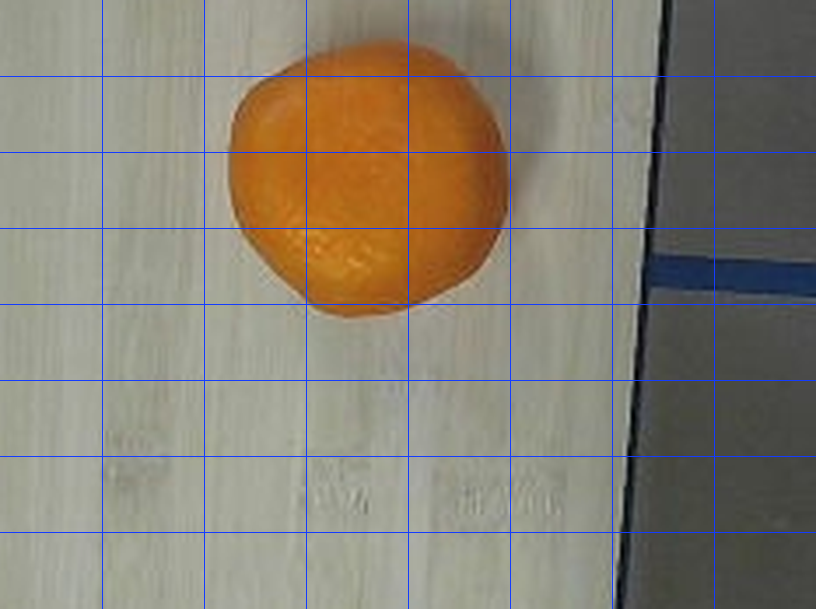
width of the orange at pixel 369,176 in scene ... 7.2 centimeters
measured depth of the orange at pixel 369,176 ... 40.8 centimeters
